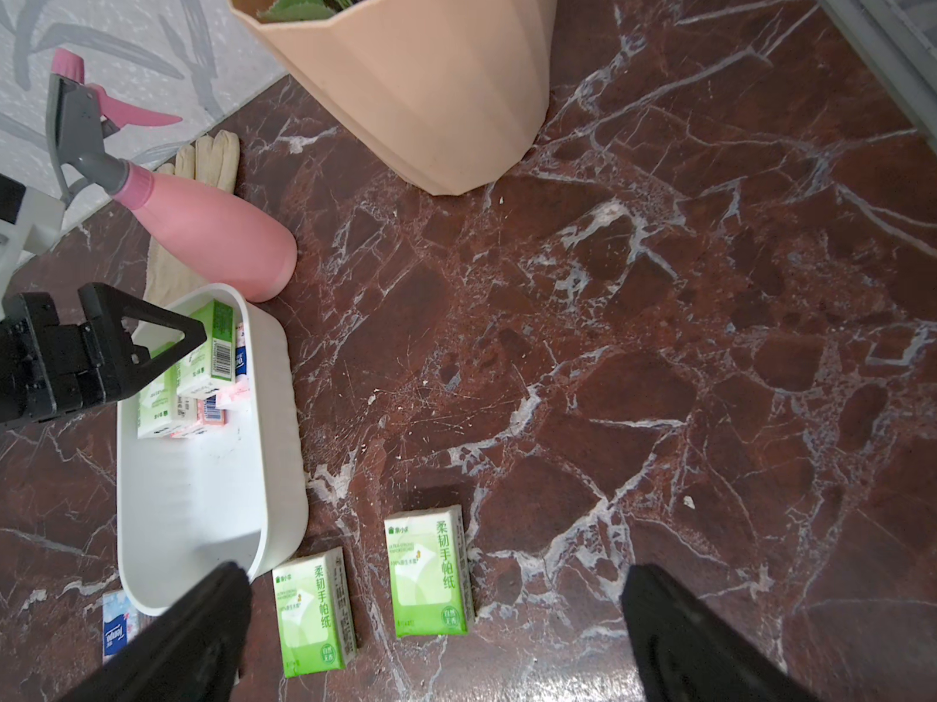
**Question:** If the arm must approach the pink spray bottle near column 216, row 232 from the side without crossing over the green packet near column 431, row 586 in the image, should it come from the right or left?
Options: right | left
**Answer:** left

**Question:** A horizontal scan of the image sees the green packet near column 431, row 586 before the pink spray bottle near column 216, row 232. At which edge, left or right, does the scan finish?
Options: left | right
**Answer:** left

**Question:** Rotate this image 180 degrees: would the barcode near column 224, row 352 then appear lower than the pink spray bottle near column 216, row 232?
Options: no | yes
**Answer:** no

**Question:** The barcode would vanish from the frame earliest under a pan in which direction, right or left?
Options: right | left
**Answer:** right

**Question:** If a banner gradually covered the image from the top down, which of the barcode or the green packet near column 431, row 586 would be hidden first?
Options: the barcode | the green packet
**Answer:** the barcode

